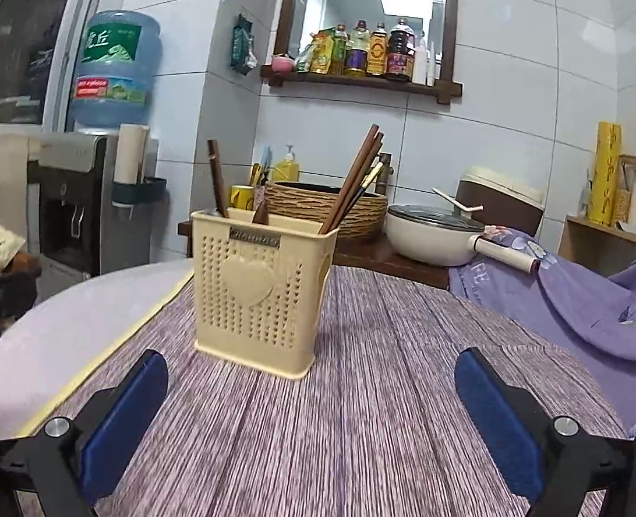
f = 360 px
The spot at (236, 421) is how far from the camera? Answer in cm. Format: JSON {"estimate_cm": 28.4}
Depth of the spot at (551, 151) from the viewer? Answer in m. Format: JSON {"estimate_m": 1.108}
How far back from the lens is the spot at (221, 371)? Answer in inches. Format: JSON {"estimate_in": 13.9}
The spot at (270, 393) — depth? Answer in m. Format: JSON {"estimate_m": 0.331}
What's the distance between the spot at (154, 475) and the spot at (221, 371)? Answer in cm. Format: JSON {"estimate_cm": 15.6}
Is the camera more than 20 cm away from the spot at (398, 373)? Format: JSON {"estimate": true}
